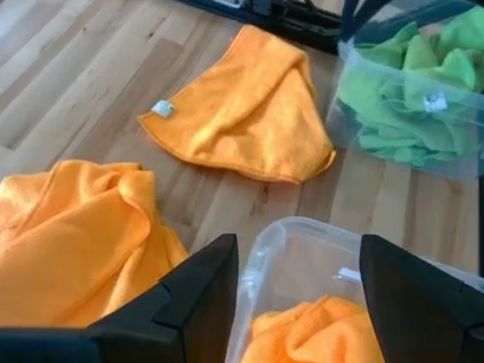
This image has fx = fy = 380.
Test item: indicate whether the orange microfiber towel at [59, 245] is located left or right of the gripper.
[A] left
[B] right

A

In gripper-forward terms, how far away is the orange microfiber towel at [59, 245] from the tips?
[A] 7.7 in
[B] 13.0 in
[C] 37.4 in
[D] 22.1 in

A

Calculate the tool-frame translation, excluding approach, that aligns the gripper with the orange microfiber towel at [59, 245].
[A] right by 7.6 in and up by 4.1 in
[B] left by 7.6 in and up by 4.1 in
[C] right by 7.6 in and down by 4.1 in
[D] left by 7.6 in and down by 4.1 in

D

